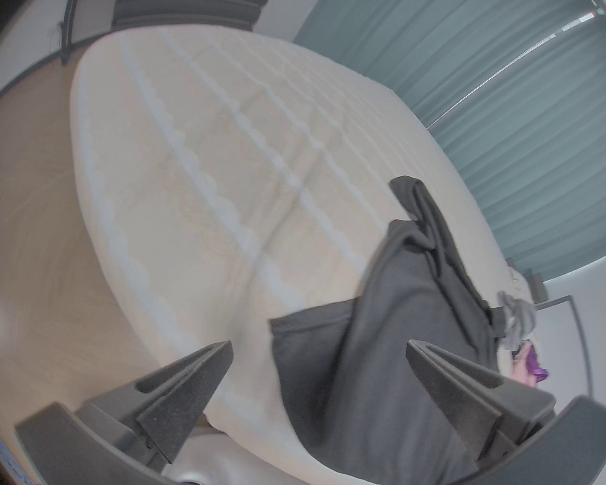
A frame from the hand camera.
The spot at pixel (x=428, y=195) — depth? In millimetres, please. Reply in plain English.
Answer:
Maybe 260 mm.
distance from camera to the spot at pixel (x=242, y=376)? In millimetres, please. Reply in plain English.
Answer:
It's about 99 mm away.
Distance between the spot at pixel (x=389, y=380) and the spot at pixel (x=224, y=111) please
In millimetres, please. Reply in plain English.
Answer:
Estimated: 312 mm.
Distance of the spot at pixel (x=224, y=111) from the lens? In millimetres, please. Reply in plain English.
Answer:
The camera is 176 mm from the spot at pixel (x=224, y=111).
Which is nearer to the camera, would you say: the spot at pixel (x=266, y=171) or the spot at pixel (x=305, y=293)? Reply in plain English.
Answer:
I'd say the spot at pixel (x=305, y=293).
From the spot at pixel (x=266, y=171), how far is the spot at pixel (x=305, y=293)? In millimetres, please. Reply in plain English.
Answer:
Roughly 115 mm in a straight line.
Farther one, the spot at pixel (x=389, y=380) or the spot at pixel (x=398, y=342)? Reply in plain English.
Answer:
I think the spot at pixel (x=398, y=342).
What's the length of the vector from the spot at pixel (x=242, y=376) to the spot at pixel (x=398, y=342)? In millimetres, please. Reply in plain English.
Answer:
Close to 142 mm.
